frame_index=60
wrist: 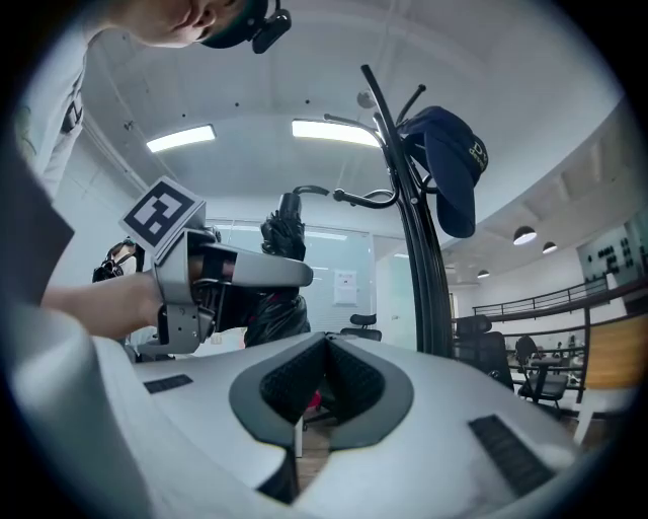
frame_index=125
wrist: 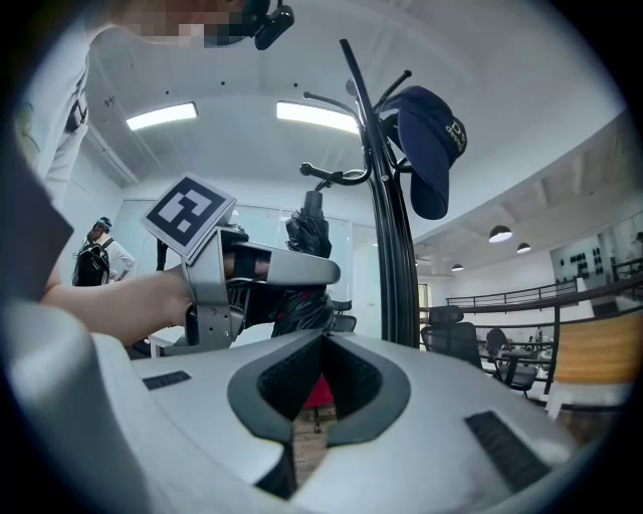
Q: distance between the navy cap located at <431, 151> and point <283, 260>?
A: 0.20 m.
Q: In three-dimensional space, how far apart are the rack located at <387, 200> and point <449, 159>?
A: 0.11 m.
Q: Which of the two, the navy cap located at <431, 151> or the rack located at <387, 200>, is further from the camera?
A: The rack.
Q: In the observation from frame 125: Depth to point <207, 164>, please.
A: 1.99 m.
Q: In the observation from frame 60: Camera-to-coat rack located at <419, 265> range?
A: 0.20 m.
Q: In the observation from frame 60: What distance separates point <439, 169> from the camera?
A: 0.14 m.
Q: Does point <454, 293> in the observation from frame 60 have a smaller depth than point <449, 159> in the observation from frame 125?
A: No.
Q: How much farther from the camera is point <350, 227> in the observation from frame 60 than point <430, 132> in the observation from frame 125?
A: 2.30 m.
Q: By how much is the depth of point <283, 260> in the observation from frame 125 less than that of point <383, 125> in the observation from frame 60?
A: 0.19 m.
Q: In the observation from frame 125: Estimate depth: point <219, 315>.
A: 0.10 m.
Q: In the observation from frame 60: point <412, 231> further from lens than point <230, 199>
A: No.
